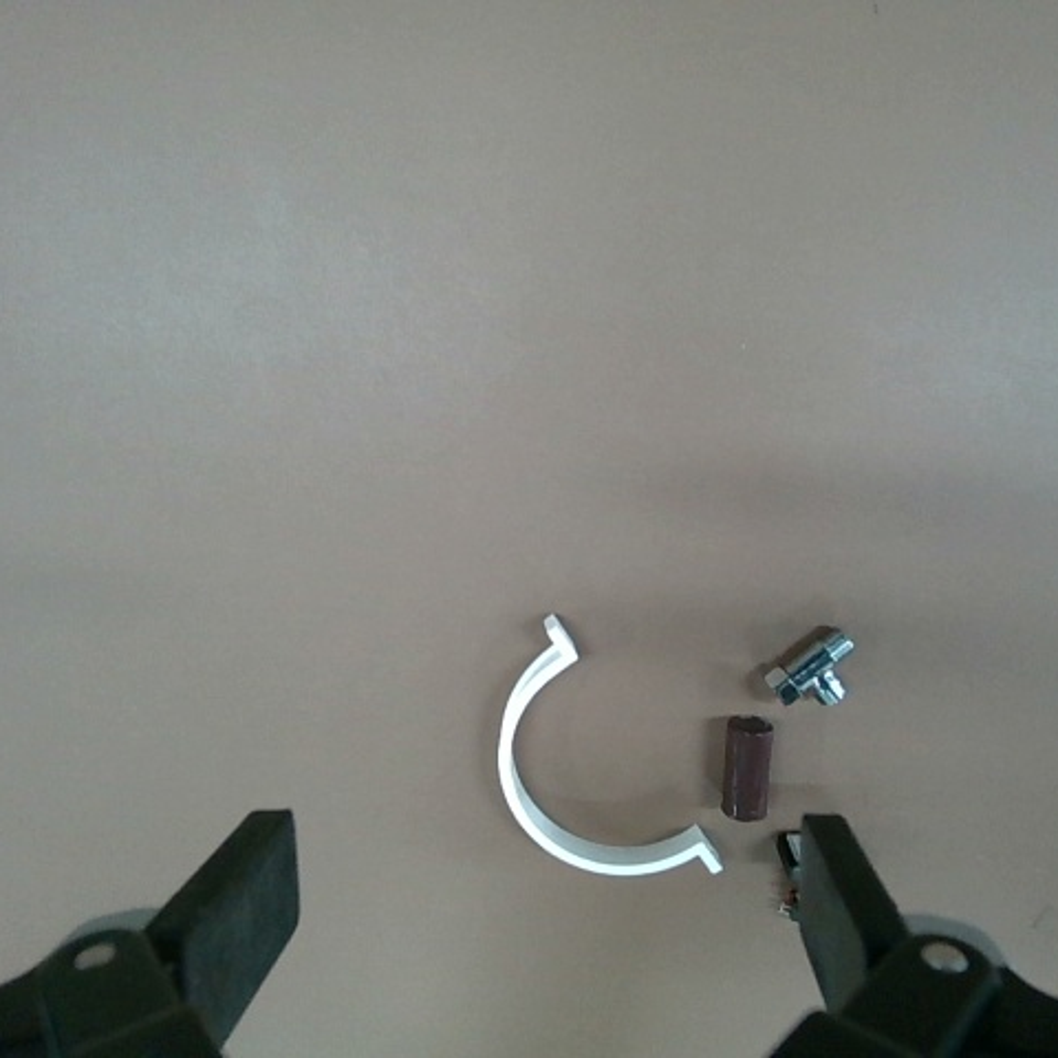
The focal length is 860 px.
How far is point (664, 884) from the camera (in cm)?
57.6
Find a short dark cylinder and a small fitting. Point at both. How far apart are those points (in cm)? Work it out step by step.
Short dark cylinder: pixel (750, 732), depth ≈ 53.7 cm
Small fitting: pixel (803, 677), depth ≈ 53.5 cm
Difference across the image ≈ 4.8 cm
Depth difference = 53.7 - 53.5 = 0.2 cm
Straight-line distance = sqrt(difference across the image^2 + depth difference^2) = sqrt(4.8^2 + 0.2^2) = 4.8 cm
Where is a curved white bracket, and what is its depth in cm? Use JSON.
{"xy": [627, 860], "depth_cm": 55.1}
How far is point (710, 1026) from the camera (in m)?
0.598
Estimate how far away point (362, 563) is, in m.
0.524
